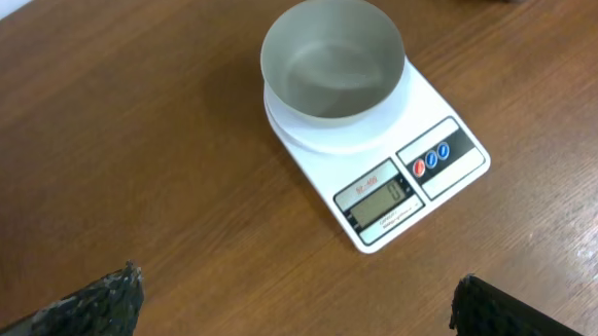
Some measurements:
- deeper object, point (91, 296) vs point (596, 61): point (596, 61)
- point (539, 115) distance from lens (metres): 0.335
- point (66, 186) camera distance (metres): 0.362
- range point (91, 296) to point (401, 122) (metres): 0.296
